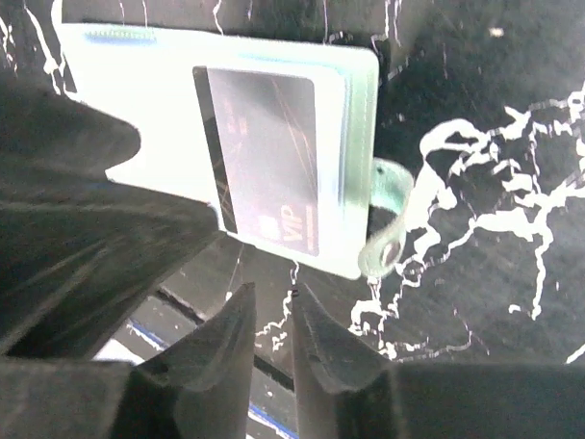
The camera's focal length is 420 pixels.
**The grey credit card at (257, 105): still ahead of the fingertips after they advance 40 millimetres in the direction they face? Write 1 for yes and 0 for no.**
1

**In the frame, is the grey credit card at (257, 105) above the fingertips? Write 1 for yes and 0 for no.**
1

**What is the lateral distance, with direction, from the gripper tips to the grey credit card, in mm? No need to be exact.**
left: 5

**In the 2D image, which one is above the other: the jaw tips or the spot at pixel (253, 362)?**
the jaw tips

